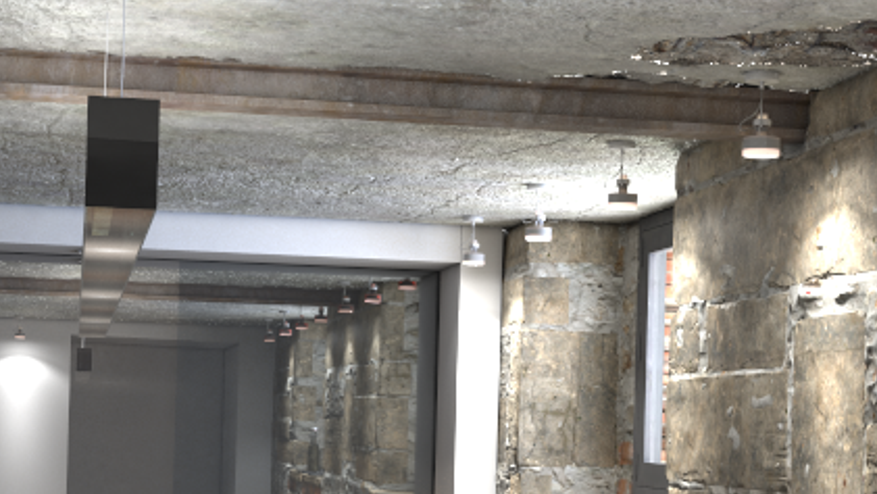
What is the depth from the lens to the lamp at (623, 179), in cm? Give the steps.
Edges: (622, 139), (622, 205)
Actual span parallel to the image plane ≈ 17.0 cm
Apparent span = 205 − 139 = 66 px
Focal length ≈ 1850 px
Distance = focal length × actual span ÷ apparent span = 1850 × 17.0 ÷ 66 = 476.5 cm
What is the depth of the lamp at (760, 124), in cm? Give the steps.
Edges: (762, 83), (762, 161)
Actual span parallel to the image plane ≈ 15.8 cm
Apparent span = 161 − 83 = 78 px
Distance = focal length × actual span ÷ apparent span = 1850 × 15.8 ÷ 78 = 374.7 cm
